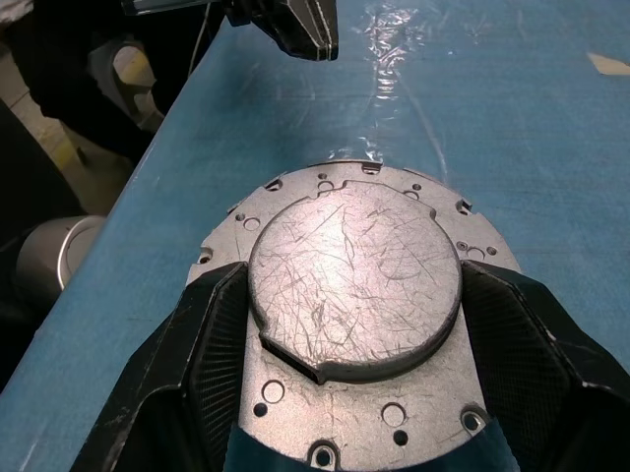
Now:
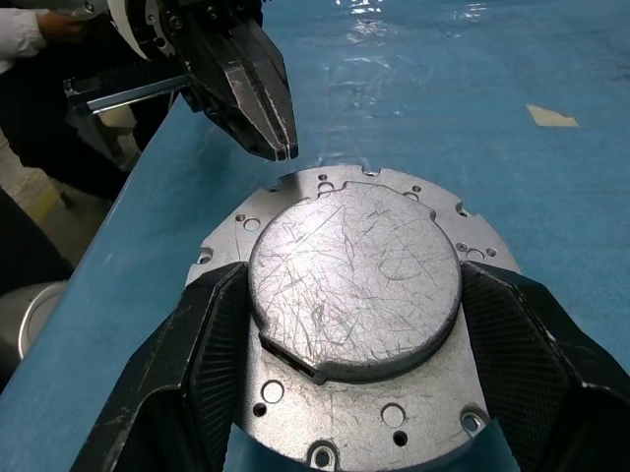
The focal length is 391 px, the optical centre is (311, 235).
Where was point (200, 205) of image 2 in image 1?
[247, 135]
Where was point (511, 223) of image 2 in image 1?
[572, 165]
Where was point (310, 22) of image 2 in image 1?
out of view
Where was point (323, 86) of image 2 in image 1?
[370, 28]
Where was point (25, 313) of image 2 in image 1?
[63, 241]
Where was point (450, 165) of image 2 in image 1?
[506, 108]
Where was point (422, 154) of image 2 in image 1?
[477, 97]
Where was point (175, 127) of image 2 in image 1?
[217, 63]
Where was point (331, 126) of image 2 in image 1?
[380, 67]
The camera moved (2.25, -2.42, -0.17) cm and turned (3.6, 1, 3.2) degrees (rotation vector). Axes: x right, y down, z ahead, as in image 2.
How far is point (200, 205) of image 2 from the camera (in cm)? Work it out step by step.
Same point in image 1: (247, 135)
Lens distortion: small
With the camera's turn undone = (247, 135) rotated by (-3.6, -1, -3.2) degrees = (236, 164)
Disparity in y = 164 − 205 = -41 px
Pixels from centre = 164 − 235 = -71 px
Depth = (focal length × move down − pixels from centre × move ahead) ÷ disparity = (391 × (-2.42) − (-71) × (-0.17)) ÷ (-41) = (-946.22 − 12.07) ÷ (-41) = -958.29 ÷ (-41) = 23.4 cm
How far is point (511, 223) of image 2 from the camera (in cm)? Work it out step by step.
Same point in image 1: (572, 165)
Lens distortion: small
With the camera's turn undone = (572, 165) rotated by (-3.6, -1, -3.2) degrees = (556, 177)
Disparity in y = 177 − 223 = -46 px
Pixels from centre = 177 − 235 = -58 px
Depth = (focal length × move down − pixels from centre × move ahead) ÷ disparity = (391 × (-2.42) − (-58) × (-0.17)) ÷ (-46) = (-946.22 − 9.86) ÷ (-46) = -956.08 ÷ (-46) = 20.8 cm
